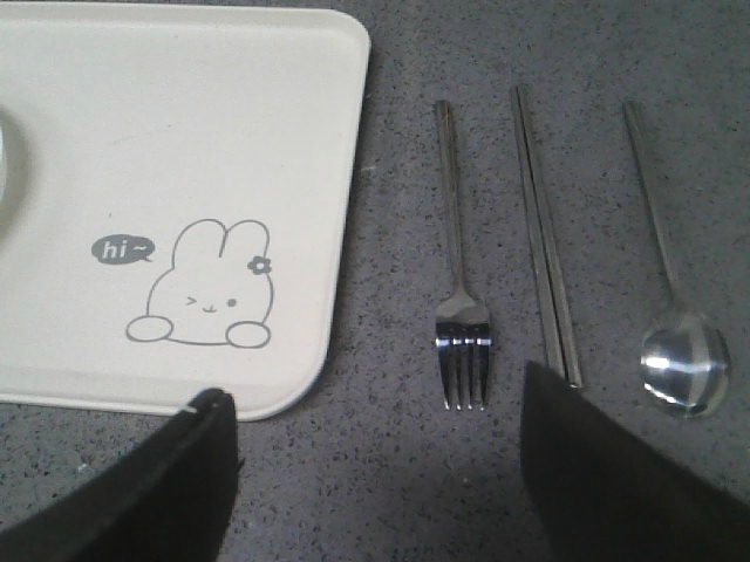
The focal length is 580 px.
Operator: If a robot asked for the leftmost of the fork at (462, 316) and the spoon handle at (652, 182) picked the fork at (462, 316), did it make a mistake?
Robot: No
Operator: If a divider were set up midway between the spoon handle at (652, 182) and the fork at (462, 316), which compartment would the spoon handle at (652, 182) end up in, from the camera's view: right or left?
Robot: Right
